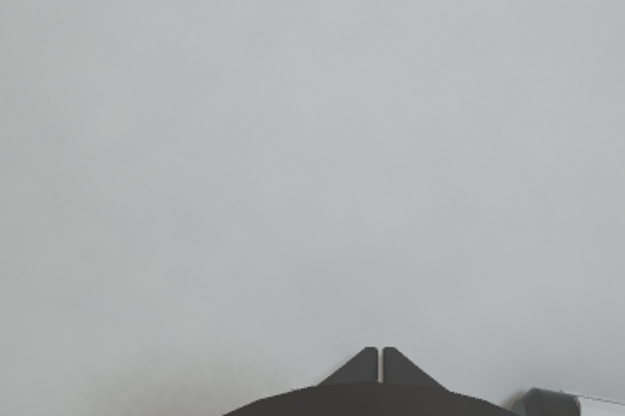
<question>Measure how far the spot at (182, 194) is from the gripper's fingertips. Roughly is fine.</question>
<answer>2 in</answer>
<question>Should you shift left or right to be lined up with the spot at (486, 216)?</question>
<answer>Right</answer>
